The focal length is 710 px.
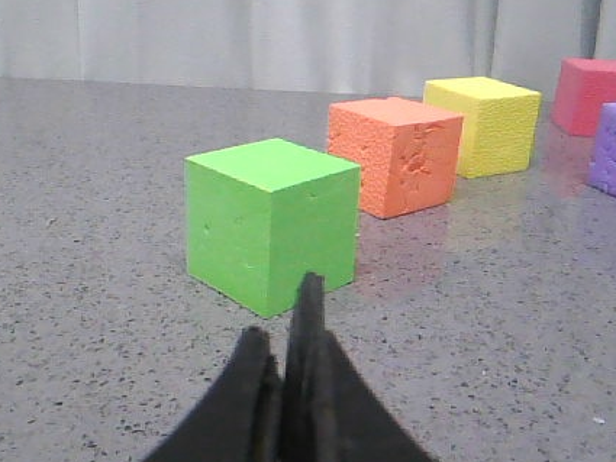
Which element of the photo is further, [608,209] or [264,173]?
[608,209]

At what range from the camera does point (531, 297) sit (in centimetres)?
35.4

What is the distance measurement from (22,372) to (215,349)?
2.95 inches

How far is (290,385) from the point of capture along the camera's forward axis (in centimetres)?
11.7

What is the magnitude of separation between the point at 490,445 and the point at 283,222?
0.122 m

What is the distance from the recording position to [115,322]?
0.312m

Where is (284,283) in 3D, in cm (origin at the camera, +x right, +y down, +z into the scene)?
(-1.1, 2.4, 32.2)

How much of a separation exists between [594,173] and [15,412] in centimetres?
41.8

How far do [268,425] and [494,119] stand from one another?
0.449 m

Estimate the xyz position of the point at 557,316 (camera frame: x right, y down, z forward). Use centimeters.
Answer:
(11.7, 4.0, 33.8)

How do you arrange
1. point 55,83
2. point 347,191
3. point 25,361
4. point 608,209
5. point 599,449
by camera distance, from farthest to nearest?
point 55,83 > point 608,209 > point 347,191 > point 25,361 > point 599,449

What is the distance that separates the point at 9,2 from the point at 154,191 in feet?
1.331

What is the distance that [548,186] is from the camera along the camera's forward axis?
0.516 m

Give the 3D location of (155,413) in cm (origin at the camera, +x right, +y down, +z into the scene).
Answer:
(-5.5, 6.6, 25.6)

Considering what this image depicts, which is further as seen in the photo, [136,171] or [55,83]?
[55,83]

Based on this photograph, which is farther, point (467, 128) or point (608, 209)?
point (467, 128)

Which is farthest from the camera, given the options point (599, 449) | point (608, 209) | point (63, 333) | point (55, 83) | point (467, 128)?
point (55, 83)

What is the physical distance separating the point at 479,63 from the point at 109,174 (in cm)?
45.2

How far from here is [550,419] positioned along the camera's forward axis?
10.51 inches

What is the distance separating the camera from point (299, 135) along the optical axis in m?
0.612

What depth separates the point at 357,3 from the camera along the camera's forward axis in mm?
742

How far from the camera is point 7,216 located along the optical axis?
415mm

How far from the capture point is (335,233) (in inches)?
13.30
